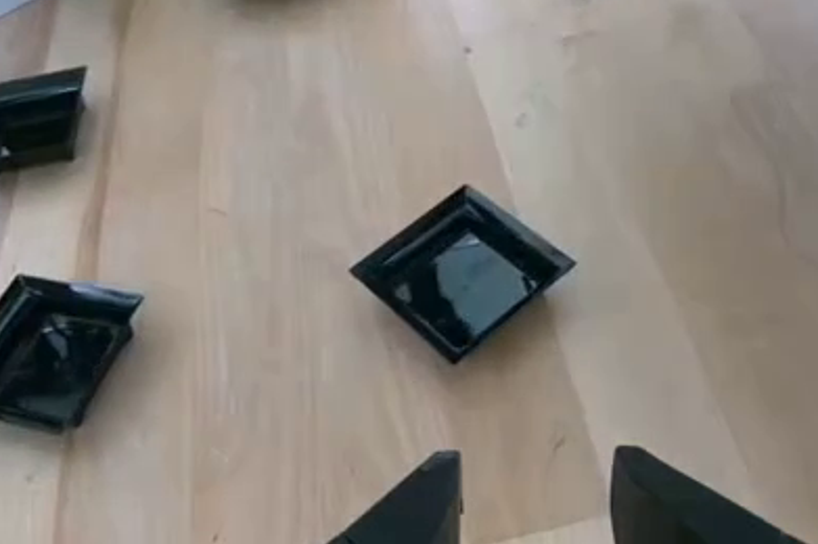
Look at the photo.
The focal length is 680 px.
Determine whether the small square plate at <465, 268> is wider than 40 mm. Yes.
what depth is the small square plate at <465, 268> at Looks like 27.2 cm.
